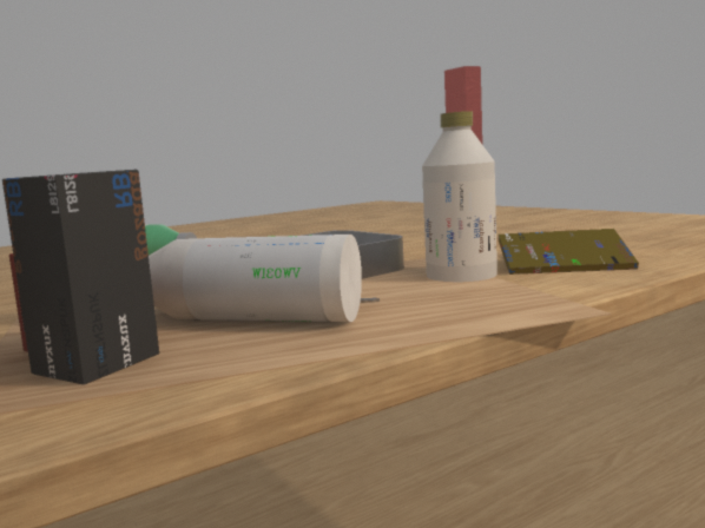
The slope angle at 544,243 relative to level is 19°.
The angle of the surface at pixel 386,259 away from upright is 0°.
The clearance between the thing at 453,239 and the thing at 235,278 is 4.6 in.
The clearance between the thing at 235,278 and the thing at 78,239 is 1.9 in.
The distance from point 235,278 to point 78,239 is 5.0 in.
